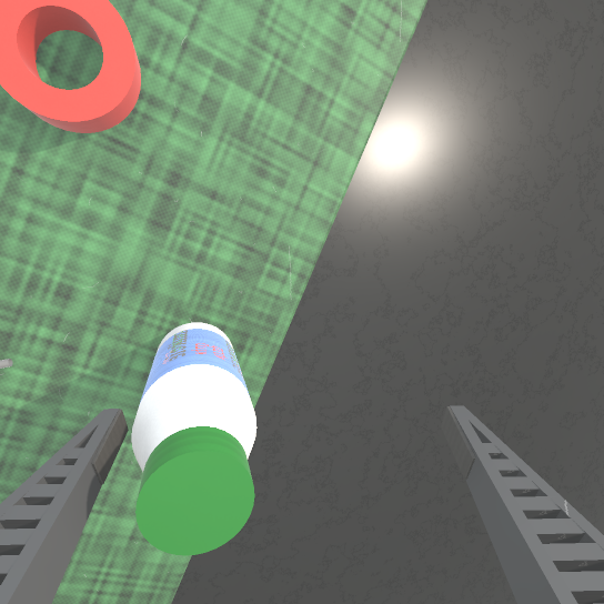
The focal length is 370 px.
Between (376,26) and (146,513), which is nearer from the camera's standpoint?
(146,513)

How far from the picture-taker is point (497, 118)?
108.1cm

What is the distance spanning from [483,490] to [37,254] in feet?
0.69

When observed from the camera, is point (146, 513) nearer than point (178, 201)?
Yes

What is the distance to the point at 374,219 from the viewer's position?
102.8 centimetres

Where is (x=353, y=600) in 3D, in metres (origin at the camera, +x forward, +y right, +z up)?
(1.240, 0.172, -0.993)

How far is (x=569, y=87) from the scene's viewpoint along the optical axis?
1131mm

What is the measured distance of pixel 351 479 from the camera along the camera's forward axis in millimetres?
1155

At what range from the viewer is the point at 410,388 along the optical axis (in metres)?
1.16

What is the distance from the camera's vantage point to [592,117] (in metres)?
1.17

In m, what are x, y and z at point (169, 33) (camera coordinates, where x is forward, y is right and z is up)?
(0.179, -0.065, 0.132)

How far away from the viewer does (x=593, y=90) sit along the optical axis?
115.8 centimetres

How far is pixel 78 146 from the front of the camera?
17.7 cm

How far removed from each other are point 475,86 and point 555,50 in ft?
0.98

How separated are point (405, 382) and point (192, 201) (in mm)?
1072

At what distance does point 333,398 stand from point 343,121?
0.96 metres

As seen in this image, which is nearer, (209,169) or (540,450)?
(209,169)

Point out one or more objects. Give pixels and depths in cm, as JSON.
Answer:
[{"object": "bottle", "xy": [194, 443], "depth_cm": 9.8}]
